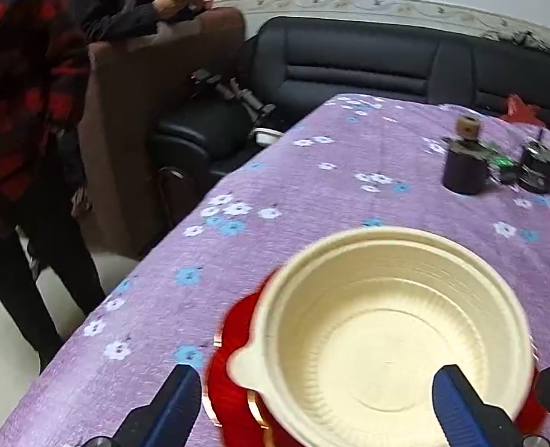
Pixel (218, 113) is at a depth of 1.37 m.
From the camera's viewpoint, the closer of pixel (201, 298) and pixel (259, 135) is pixel (201, 298).
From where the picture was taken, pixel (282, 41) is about 1.52 m away.
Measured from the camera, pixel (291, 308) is 0.20 m away.
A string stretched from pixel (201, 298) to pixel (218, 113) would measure 1.19 m.
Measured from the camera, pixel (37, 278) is 1.50 m away.
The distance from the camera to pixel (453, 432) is 0.08 m.
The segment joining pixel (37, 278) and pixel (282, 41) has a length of 1.56 m.
